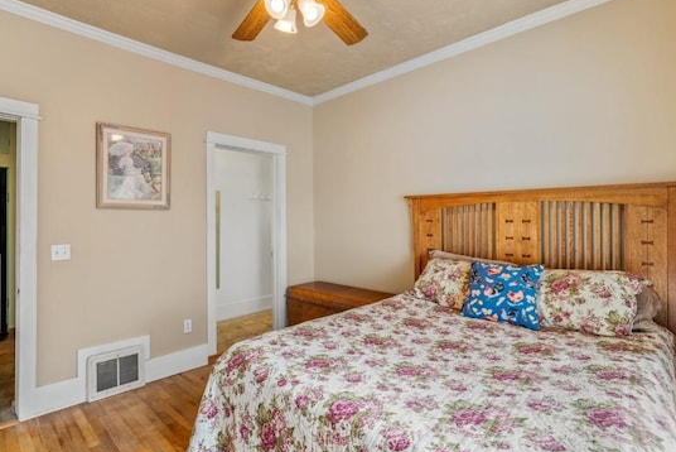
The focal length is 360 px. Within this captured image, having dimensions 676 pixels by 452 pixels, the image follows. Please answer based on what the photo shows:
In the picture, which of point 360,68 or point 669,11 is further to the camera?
point 360,68

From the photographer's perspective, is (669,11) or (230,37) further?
(230,37)

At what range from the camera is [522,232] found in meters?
2.60

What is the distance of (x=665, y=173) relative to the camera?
85.4 inches

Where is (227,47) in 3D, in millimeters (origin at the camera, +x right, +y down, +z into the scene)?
(-891, -1435, 2792)

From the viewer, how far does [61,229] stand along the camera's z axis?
2.35 meters

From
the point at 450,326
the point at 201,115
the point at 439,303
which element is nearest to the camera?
the point at 450,326

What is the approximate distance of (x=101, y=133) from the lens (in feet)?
8.26

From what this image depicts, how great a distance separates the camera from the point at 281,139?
381cm

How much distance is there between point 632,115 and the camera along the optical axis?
2262 millimetres

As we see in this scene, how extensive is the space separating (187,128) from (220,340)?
223 centimetres

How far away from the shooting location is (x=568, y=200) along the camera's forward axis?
241cm

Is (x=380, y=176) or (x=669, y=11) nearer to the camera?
(x=669, y=11)

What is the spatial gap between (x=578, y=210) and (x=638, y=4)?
1248 mm

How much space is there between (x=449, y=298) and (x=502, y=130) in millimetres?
1318

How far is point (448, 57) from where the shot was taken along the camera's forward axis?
300 cm

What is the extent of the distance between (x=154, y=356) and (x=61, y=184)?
4.92ft

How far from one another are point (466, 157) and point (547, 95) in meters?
0.67

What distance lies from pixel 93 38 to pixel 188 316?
7.52ft

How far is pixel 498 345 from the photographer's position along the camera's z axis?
180 cm

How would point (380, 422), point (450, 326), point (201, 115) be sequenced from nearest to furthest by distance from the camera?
point (380, 422) → point (450, 326) → point (201, 115)

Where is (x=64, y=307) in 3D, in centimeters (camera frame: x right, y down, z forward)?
(-191, 57, 238)

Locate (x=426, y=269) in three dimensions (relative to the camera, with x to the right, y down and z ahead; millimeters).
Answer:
(664, 327, 2771)
